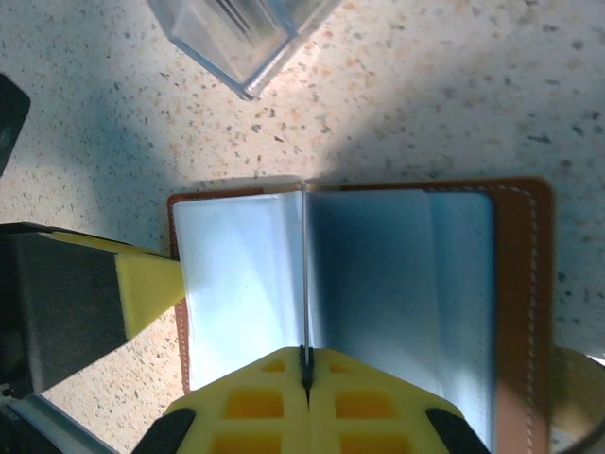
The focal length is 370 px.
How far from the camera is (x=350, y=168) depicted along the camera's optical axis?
129 mm

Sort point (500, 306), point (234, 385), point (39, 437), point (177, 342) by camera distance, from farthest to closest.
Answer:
1. point (39, 437)
2. point (177, 342)
3. point (500, 306)
4. point (234, 385)

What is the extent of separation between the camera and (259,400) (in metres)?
0.07

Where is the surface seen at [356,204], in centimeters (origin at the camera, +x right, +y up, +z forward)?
(1.8, 0.9, 12.3)

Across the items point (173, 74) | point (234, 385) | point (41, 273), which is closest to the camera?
point (234, 385)

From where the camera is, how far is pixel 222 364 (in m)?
0.16

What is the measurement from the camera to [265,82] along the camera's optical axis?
0.14 meters

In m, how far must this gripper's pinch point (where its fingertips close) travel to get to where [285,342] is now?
0.05

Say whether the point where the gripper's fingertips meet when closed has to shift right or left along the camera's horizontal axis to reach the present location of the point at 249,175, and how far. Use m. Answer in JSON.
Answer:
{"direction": "left", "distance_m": 0.024}

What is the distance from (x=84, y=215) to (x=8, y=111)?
0.09 meters

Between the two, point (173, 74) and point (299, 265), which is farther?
point (173, 74)

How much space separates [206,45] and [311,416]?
0.15 m

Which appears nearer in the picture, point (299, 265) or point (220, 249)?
point (299, 265)

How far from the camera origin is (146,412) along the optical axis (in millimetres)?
244

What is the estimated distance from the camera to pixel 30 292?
132 mm

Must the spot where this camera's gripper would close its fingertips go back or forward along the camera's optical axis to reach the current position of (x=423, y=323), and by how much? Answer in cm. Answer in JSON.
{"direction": "forward", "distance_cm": 2.1}

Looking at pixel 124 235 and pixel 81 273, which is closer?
pixel 81 273

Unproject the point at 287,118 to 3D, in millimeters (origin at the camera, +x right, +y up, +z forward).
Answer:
(-6, 42, 139)

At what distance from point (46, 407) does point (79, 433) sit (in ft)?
0.20

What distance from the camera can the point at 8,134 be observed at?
16.6 cm

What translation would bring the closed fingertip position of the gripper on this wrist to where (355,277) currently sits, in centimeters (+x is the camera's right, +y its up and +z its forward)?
(1.6, 1.9, 3.2)

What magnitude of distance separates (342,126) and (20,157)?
0.889ft

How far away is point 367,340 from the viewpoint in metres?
0.12

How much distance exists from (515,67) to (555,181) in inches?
1.25

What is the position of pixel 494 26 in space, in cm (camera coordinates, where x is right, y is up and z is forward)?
(5.1, 5.4, 9.7)

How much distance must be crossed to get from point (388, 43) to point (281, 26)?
0.04 meters

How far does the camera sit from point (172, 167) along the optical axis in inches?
7.11
